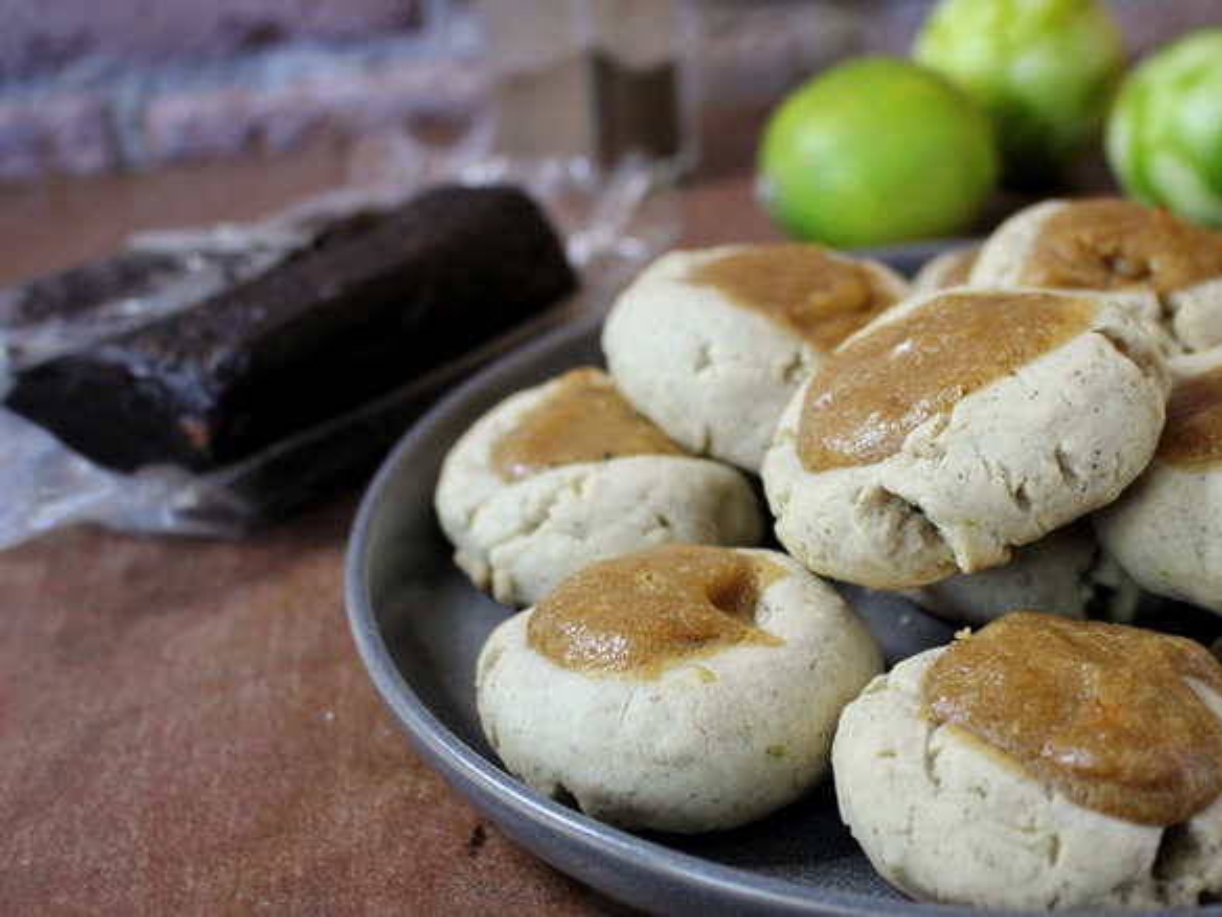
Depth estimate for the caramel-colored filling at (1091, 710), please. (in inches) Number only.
10.1
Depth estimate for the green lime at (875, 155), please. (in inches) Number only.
18.5
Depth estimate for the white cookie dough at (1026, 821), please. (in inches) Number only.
9.8
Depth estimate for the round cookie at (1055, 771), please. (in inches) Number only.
9.9
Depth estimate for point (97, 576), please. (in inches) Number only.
14.7
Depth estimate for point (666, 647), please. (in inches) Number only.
11.0
